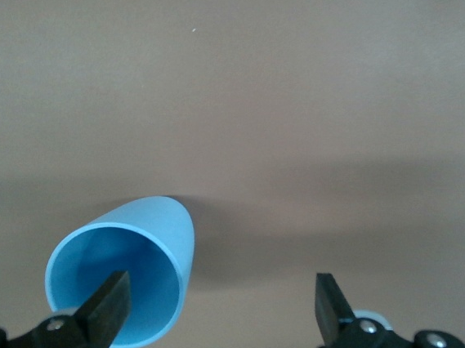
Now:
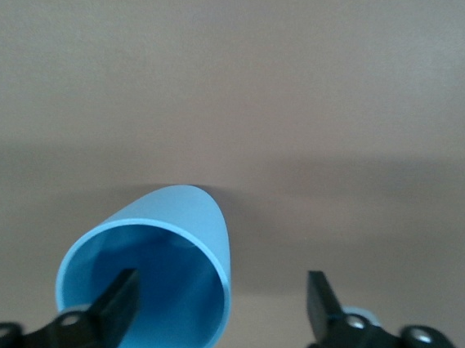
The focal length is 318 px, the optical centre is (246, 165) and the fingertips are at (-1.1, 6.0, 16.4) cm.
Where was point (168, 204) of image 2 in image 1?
[141, 212]
